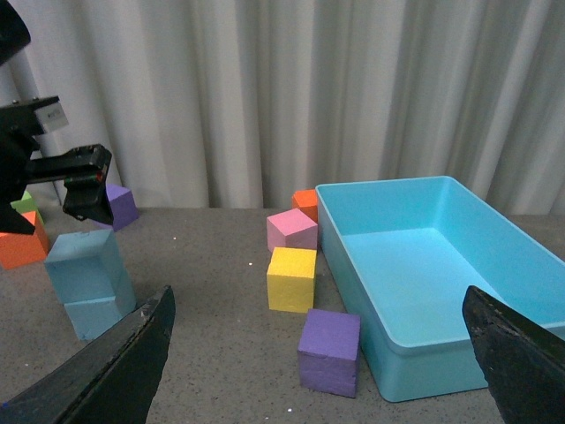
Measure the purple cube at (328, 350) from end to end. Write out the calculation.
True size: about 7.9 cm
Edges: (325, 391), (332, 312)
Size in the image = sqrt((332 - 325)^2 + (391 - 312)^2) = 79 px
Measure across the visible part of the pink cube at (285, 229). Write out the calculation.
True size: about 7.9 cm
Edges: (267, 230), (317, 228)
Size in the image = sqrt((317 - 267)^2 + (230 - 228)^2) = 50 px
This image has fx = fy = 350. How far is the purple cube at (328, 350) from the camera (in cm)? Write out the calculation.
Depth = focal length * true size / size in the image = 350 * 7.9 / 79 = 35.0 cm
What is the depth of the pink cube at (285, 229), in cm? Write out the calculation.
Depth = focal length * true size / size in the image = 350 * 7.9 / 50 = 55.3 cm
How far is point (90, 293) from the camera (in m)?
0.394
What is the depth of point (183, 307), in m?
0.473
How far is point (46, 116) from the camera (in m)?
0.289
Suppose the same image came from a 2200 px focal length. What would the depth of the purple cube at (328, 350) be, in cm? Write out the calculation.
Depth = focal length * true size / size in the image = 2200 * 7.9 / 79 = 220.0 cm
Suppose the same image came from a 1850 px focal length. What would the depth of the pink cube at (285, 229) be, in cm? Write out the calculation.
Depth = focal length * true size / size in the image = 1850 * 7.9 / 50 = 292.3 cm
